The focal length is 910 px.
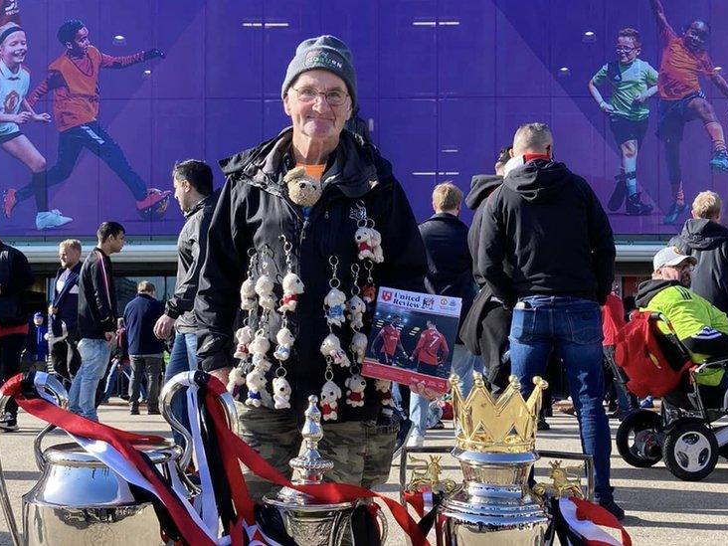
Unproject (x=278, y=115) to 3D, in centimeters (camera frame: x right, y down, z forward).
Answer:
(-276, -510, 2938)

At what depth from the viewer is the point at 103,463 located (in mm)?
2019

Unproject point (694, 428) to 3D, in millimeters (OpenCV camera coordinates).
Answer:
(2081, 976, 5736)

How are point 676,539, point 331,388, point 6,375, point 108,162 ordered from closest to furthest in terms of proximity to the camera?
point 331,388 < point 676,539 < point 6,375 < point 108,162

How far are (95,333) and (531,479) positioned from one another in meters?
5.74

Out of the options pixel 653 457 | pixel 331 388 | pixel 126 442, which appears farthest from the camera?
pixel 653 457

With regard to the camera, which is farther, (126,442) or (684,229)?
(684,229)

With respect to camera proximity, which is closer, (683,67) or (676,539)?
(676,539)

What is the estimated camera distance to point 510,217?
4618mm

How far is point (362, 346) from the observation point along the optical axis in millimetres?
2600

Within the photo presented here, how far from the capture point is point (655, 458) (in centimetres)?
628

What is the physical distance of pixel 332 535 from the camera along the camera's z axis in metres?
2.13

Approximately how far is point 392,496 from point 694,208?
335 cm

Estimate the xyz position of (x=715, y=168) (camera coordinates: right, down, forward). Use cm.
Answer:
(1139, -338, 2954)

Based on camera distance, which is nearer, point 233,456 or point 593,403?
point 233,456

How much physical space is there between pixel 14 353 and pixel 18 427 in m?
0.92

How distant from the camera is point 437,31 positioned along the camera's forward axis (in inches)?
1162

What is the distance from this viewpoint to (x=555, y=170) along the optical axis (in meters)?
4.50

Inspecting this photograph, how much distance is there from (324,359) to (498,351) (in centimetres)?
293

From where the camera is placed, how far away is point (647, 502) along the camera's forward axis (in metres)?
4.95

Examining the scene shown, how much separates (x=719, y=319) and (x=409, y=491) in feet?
13.3

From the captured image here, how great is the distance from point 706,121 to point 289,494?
30.0m

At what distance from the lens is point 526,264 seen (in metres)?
4.54
